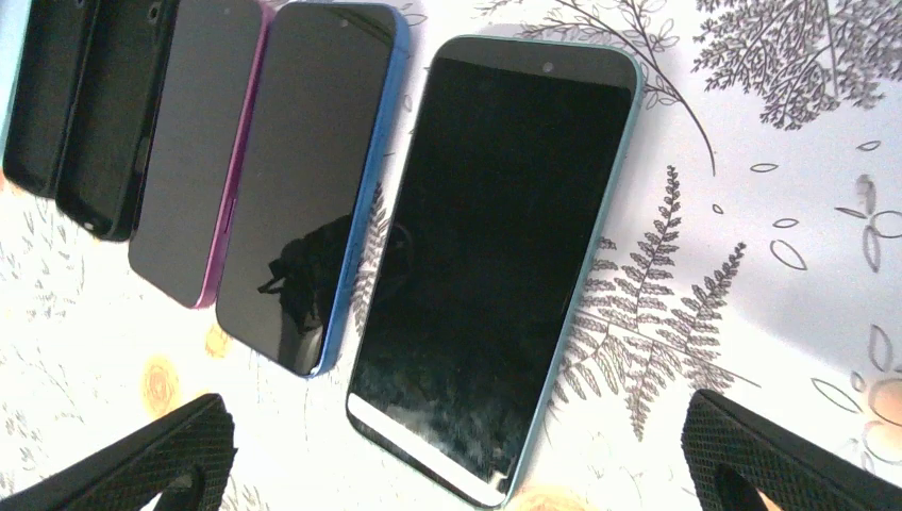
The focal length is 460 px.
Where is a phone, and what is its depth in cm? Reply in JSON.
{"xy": [531, 106], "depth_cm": 13.9}
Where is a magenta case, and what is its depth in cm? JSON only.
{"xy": [177, 252], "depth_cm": 22.4}
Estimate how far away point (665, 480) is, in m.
0.128
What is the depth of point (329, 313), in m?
0.176
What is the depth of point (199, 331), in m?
0.227
